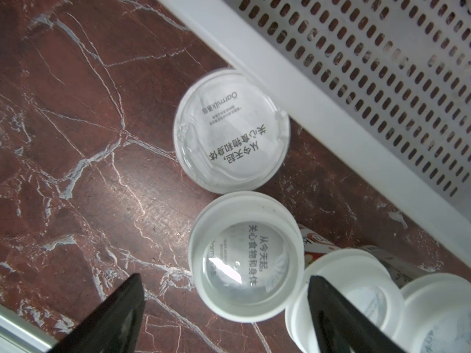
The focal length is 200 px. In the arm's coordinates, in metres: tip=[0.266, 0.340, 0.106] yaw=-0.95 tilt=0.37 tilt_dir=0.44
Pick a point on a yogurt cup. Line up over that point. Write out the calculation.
Yogurt cup: pixel (232, 128)
Spot straight below the gripper: (223, 256)
Offset right in the image ≈ 0.006 m
Offset up in the image ≈ 0.073 m
Image right, in the arm's axes = (cos(yaw), sin(yaw)) = (cos(-0.95), sin(-0.95)) = (0.582, -0.813)
Image up, in the arm's axes = (-sin(yaw), cos(yaw)) = (0.813, 0.582)
Move = offset right * image right + offset up * image up = 0.006 * (0.582, -0.813) + 0.073 * (0.813, 0.582) = (0.063, 0.038) m
Target = tip + move = (0.266, 0.340) + (0.063, 0.038) = (0.329, 0.378) m
Distance to move = sqrt(0.063^2 + 0.038^2) = 0.074 m
Already lined up (within 0.02 m)? 0.074 >= 0.02, so no
